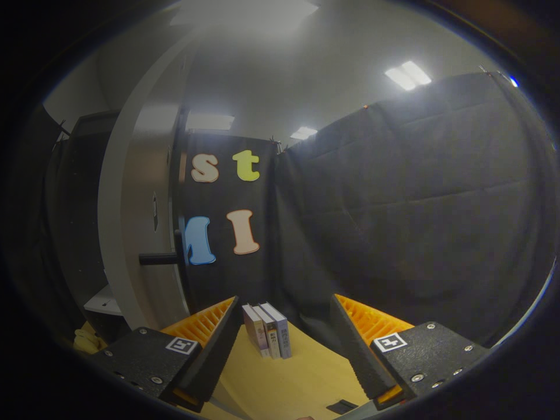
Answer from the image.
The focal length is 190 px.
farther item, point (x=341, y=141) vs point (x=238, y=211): point (x=238, y=211)
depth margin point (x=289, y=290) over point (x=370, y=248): 13 inches
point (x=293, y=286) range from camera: 40 inches
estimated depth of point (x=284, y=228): 44 inches
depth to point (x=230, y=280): 39 inches
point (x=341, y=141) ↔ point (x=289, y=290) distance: 39 inches
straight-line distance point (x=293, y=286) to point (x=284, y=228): 16 inches
